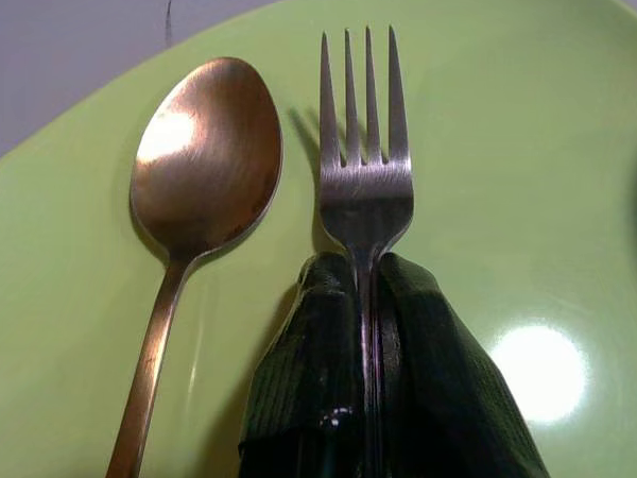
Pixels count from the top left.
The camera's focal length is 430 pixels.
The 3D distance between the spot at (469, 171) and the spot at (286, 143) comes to 5 cm.
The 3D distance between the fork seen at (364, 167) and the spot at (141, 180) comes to 6 cm.
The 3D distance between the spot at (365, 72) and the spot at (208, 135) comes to 5 cm.
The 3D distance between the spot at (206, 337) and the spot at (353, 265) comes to 4 cm.
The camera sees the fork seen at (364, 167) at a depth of 11 cm.
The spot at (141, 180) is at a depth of 11 cm.
